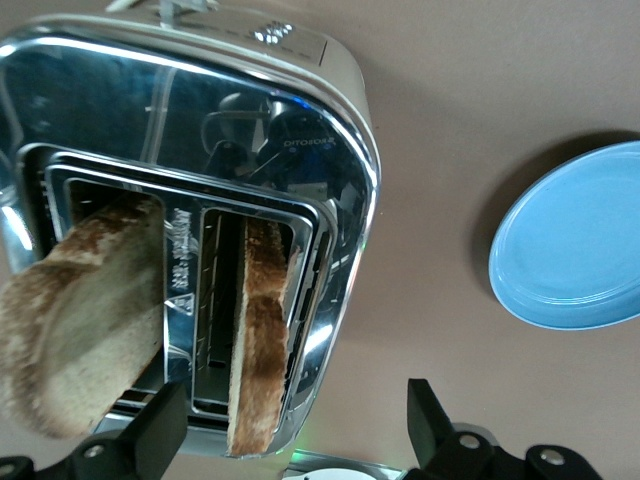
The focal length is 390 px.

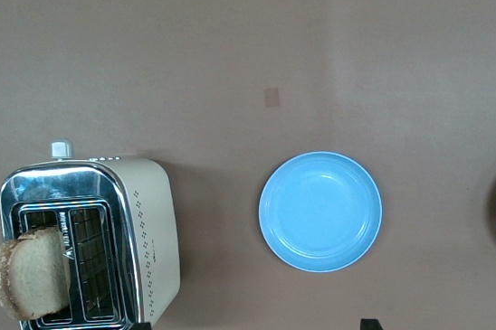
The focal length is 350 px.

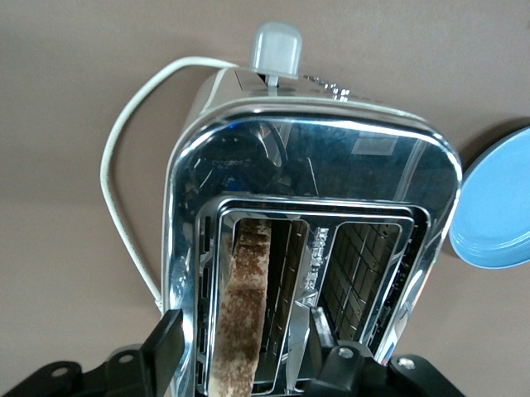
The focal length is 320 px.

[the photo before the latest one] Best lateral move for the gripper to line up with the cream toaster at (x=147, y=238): left.
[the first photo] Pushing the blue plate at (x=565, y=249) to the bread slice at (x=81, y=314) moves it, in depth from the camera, closer
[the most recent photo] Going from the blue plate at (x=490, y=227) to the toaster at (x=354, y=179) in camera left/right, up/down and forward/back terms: 9.9 inches to the left, 1.7 inches up and 10.5 inches back.
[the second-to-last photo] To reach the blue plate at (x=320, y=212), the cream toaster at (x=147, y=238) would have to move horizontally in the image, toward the right.
